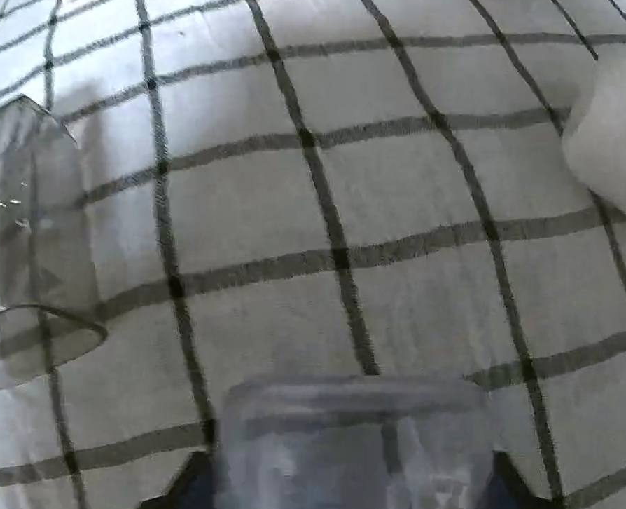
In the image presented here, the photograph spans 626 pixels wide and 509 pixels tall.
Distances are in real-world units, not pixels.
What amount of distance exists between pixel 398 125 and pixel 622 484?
0.558 feet

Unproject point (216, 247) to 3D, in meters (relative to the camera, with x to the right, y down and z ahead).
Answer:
(-0.035, -0.003, 0.154)

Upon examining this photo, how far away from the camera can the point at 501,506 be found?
3.29 inches

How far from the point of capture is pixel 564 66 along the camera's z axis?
0.600 feet

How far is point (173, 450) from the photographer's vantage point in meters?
0.132

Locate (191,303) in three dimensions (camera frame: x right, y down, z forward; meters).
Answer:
(-0.043, 0.016, 0.148)

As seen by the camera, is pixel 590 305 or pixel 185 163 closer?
pixel 590 305

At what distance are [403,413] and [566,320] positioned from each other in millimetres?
87

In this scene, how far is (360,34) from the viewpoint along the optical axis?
0.618ft

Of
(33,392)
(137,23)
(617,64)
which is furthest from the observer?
(137,23)

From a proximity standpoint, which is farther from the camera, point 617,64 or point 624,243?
point 624,243

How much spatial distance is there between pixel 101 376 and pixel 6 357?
4.9cm

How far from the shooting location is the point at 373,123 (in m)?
0.169

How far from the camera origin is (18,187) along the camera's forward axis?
0.114 meters

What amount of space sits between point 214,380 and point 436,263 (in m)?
0.087

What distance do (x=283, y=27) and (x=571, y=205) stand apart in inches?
6.06

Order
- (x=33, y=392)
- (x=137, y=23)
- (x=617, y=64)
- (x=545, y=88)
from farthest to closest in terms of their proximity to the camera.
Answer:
(x=137, y=23)
(x=545, y=88)
(x=33, y=392)
(x=617, y=64)

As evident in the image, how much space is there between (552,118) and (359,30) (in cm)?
9.9

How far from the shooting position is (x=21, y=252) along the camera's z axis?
4.14 inches

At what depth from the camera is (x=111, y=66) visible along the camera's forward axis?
0.192 meters

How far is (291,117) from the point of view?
0.172m

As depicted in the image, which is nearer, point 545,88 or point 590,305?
point 590,305

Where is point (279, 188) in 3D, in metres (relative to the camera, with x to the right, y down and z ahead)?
(-0.013, -0.025, 0.161)
